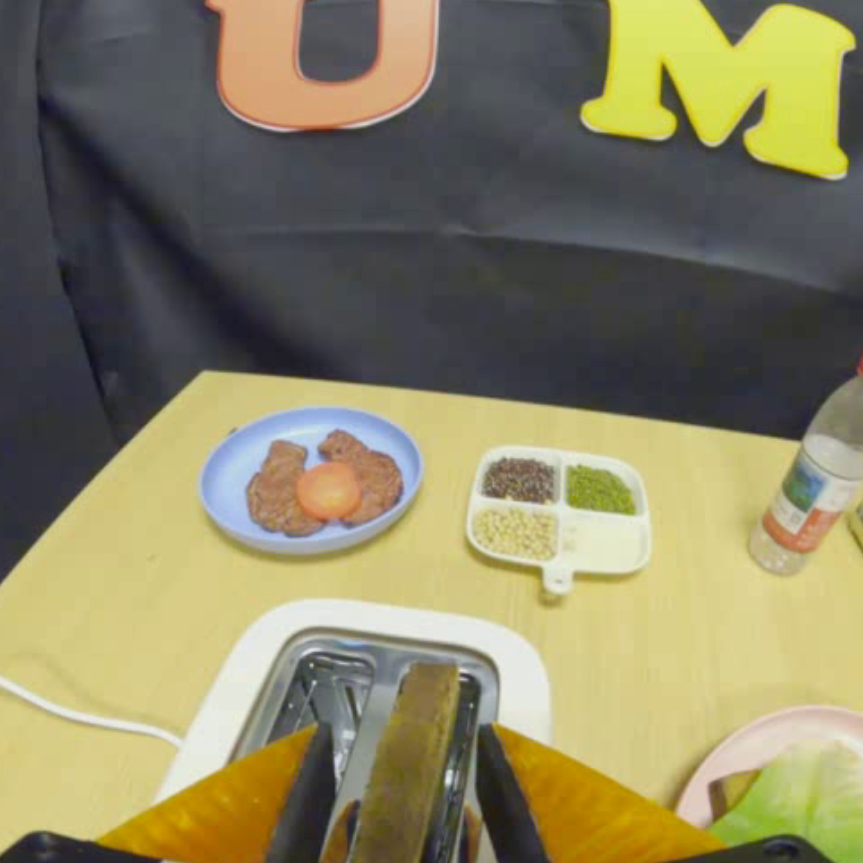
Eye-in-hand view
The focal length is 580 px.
Pushing the white divided dish at x=598, y=536 to the pink plate at x=765, y=738 moves it, in depth from the camera, closer
The pink plate at x=765, y=738 is the target; the vertical direction the small blue dish at x=303, y=425 needs to travel in the image is down.
depth from camera, the pink plate at x=765, y=738 vs the small blue dish at x=303, y=425: closer
Vertical direction in the photo, the white divided dish at x=598, y=536 to the pink plate at x=765, y=738: down.
Horizontal move in the image needed to bring the small blue dish at x=303, y=425 to the pink plate at x=765, y=738: right.
